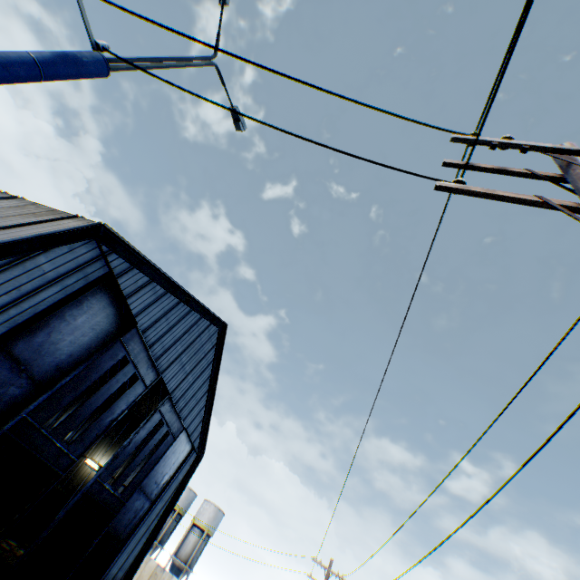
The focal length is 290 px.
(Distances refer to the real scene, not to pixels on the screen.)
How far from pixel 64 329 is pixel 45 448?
530 centimetres

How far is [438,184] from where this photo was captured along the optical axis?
9.16ft

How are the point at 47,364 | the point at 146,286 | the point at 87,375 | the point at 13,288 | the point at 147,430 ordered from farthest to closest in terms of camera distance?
the point at 147,430 → the point at 146,286 → the point at 87,375 → the point at 47,364 → the point at 13,288

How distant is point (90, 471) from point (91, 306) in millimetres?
22368

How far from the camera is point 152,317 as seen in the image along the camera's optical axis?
16.3 meters

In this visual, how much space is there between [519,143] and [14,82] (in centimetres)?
481

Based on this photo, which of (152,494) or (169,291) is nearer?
(169,291)

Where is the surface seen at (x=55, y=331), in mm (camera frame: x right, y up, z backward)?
(-9877, -1738, -12227)

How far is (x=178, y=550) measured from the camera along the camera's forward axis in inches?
1682

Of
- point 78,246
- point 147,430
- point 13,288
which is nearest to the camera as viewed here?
point 13,288

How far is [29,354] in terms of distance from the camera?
11578 millimetres

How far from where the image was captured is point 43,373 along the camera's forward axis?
1227cm

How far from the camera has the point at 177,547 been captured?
42656 mm

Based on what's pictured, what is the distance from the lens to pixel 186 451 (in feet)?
79.2

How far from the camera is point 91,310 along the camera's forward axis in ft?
44.0

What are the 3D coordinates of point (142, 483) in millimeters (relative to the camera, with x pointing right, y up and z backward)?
(-10164, -13354, -20016)

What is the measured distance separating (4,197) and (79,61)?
15.2 meters

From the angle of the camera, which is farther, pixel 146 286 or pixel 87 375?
pixel 146 286

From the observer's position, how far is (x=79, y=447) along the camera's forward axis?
14.2 m

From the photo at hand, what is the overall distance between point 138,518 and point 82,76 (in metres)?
27.2

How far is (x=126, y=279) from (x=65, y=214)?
141 inches

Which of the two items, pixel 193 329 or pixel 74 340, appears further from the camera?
pixel 193 329

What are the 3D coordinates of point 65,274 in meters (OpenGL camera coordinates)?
(-8.85, 0.63, -11.44)
